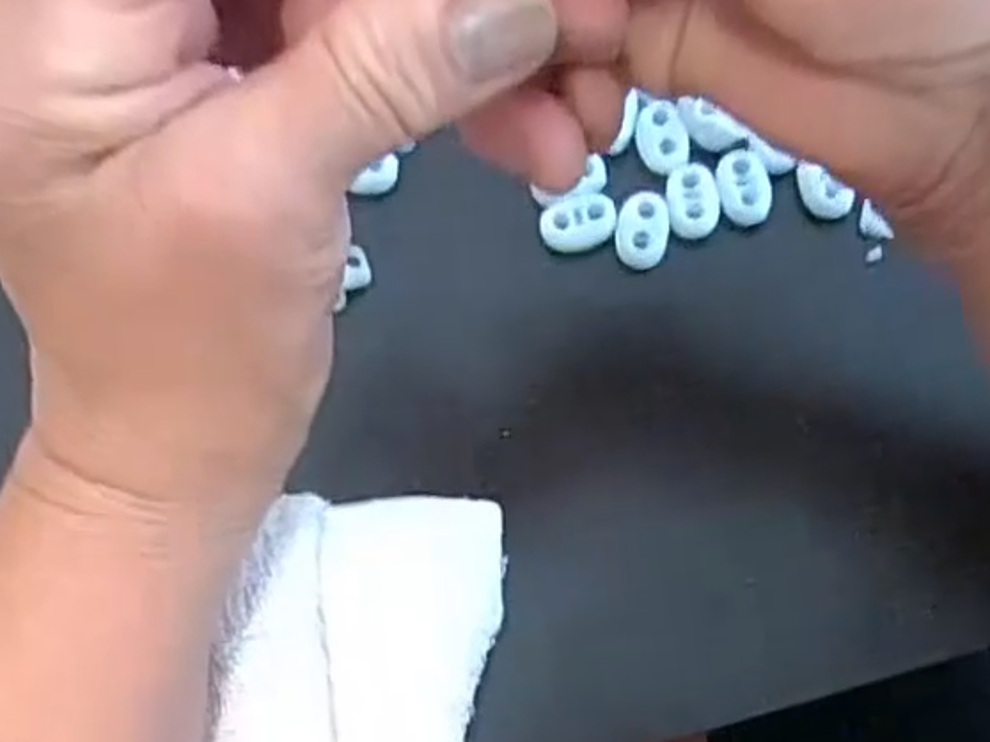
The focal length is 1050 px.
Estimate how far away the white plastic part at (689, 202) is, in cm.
30.6
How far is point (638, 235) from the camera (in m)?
0.30
